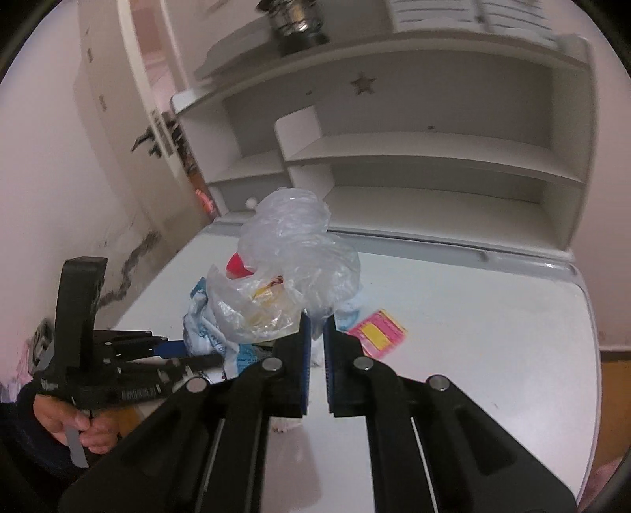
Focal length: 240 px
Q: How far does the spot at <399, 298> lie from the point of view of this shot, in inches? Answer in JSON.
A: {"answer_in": 10.6}
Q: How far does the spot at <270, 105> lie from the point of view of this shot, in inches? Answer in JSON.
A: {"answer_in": 18.1}
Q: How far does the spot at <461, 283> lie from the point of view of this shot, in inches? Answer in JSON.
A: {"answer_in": 10.1}
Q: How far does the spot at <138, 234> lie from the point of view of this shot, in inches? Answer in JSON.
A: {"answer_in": 48.2}
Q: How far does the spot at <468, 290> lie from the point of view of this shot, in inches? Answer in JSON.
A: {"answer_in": 9.7}
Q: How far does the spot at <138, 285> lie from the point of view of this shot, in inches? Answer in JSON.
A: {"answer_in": 49.9}
